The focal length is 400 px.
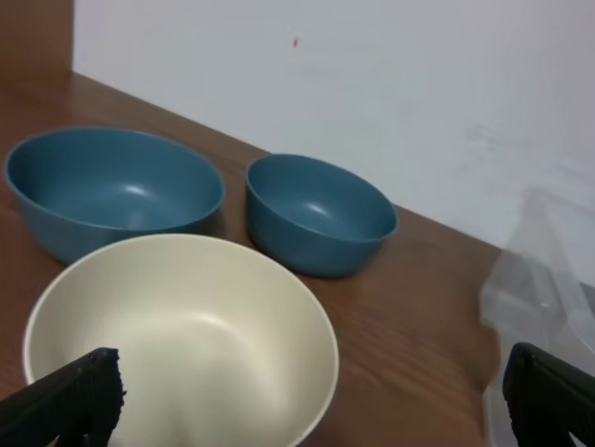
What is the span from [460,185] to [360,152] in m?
0.155

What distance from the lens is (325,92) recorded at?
1.920 feet

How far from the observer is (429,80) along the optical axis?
0.538 metres

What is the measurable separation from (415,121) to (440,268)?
0.694 ft

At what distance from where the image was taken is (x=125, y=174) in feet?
1.369

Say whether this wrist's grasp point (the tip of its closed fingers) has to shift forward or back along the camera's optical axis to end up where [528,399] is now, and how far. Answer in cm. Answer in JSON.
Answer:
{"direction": "back", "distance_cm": 2.2}

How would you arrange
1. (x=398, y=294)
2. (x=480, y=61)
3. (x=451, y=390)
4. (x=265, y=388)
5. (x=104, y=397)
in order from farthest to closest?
(x=480, y=61), (x=398, y=294), (x=451, y=390), (x=265, y=388), (x=104, y=397)

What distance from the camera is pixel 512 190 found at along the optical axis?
568mm

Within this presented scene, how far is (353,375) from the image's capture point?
318 mm

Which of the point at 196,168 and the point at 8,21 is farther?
the point at 8,21

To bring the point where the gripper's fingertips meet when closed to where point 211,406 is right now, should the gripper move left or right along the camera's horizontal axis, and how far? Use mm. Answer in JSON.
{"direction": "left", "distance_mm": 55}

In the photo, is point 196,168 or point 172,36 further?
point 172,36

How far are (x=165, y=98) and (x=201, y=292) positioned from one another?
46.2cm

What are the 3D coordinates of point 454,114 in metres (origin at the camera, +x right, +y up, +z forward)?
(0.216, 0.149, 0.548)

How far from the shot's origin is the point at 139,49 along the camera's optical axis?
2.094ft

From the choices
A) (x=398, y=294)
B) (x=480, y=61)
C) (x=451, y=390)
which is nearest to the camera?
(x=451, y=390)

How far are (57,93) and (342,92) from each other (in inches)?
16.46

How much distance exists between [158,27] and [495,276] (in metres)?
0.587

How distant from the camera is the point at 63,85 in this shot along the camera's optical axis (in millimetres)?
626

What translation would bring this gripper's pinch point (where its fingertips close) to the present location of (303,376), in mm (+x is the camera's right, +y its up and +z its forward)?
(3, -65, 164)

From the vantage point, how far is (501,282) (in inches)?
16.54

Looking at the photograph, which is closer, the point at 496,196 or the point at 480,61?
the point at 480,61

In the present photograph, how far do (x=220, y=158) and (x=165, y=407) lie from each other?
39.1cm

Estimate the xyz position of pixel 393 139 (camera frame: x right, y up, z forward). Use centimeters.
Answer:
(14.1, 12.2, 58.5)

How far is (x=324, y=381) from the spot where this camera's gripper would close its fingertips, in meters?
0.150

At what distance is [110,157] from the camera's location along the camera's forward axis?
1.330 ft

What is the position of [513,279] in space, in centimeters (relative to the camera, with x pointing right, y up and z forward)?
(21.1, -5.5, 38.7)
